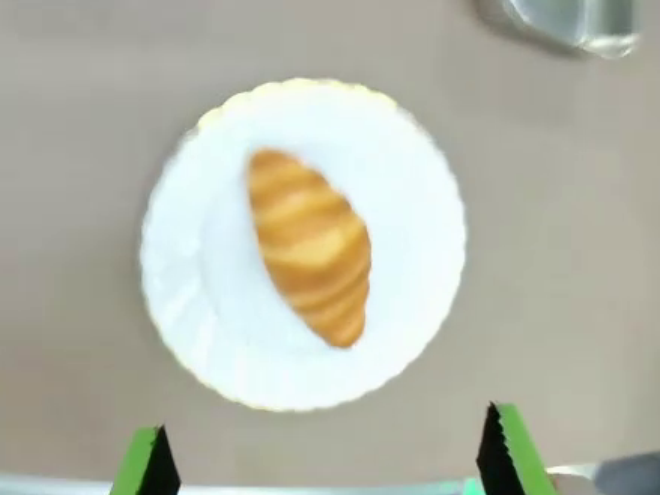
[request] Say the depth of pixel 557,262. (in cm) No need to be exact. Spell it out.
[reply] forty-four centimetres
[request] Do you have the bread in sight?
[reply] yep
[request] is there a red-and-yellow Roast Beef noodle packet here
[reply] nope
